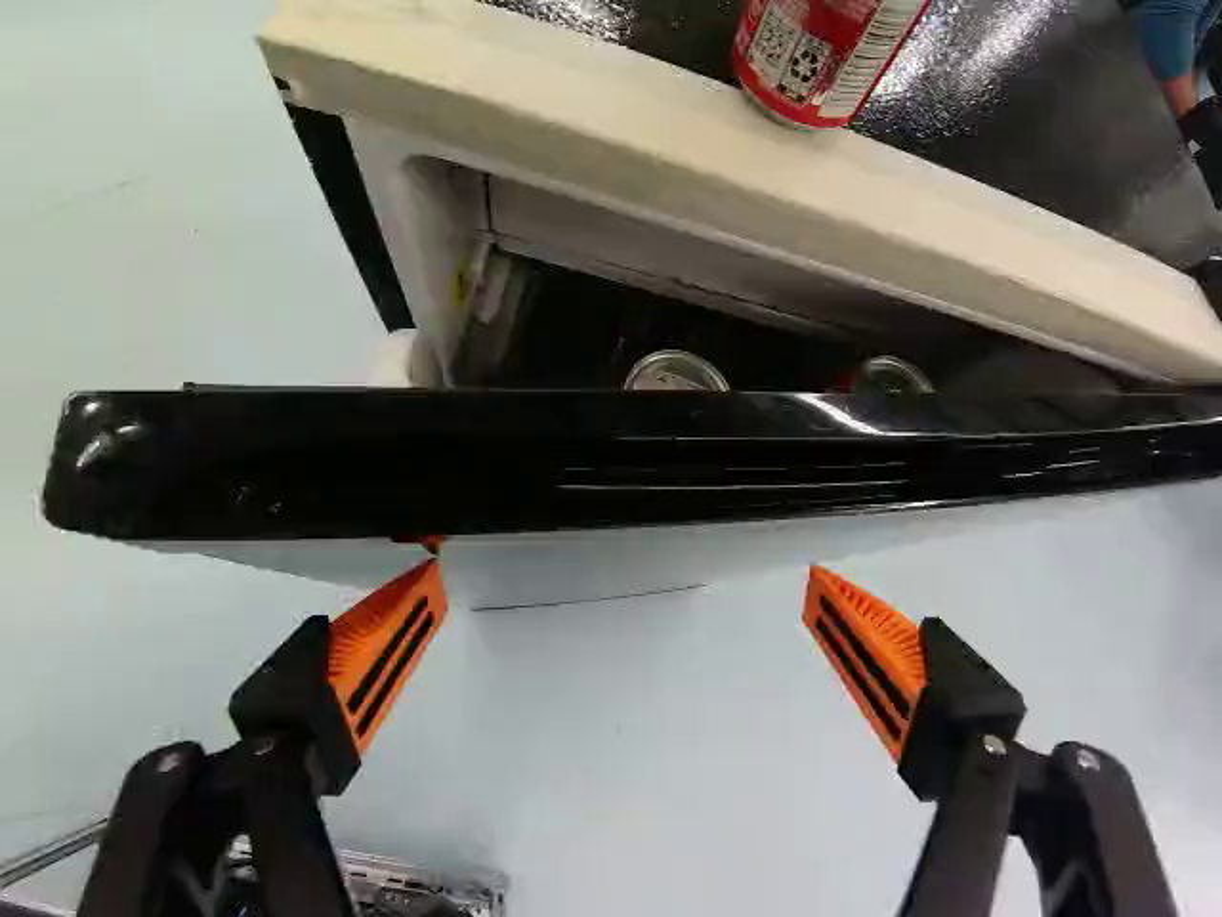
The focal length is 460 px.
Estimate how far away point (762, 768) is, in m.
0.854
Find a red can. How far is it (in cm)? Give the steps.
Location: (812, 58)
Opposite edges: (734, 63), (888, 63)
Size in the image = 888 − 734 = 154 px
Physical size ≈ 5.6 cm
Depth = focal length × physical size / size in the image = 460 × 5.6 / 154 = 16.7 cm
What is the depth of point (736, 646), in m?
0.918
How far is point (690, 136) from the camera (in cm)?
17.2
